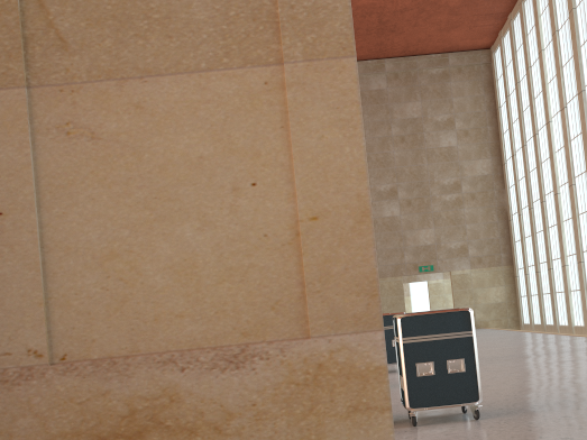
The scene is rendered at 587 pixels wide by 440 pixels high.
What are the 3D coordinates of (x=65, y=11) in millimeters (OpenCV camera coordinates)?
(-1700, -1557, 7693)

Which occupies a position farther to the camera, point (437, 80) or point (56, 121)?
point (437, 80)

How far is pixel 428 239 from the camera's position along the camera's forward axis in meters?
61.2

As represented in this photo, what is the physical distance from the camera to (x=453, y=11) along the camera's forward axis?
2114 inches

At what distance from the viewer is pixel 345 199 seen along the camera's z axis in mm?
7422

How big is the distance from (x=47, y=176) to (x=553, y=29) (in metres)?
40.7

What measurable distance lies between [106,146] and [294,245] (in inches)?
62.5

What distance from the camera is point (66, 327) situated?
7.46m

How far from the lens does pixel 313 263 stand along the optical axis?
24.2ft

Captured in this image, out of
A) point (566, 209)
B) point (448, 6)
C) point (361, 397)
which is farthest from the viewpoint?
point (448, 6)

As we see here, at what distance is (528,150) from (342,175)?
48.2m

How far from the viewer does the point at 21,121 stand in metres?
7.60

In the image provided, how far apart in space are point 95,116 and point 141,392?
208cm

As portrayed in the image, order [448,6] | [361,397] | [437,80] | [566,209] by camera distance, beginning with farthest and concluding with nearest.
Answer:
[437,80] → [448,6] → [566,209] → [361,397]

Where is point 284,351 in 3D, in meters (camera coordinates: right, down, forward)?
(-0.06, 0.98, 7.33)

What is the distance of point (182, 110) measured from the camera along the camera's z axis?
7576 millimetres

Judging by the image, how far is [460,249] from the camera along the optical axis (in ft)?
200

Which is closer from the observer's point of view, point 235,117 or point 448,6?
point 235,117

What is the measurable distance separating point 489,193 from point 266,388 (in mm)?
55413

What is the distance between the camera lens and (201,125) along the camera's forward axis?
7557 millimetres

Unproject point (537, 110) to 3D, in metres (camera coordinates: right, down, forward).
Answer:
(12.54, -5.64, 50.67)

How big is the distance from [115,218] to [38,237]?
0.58 metres
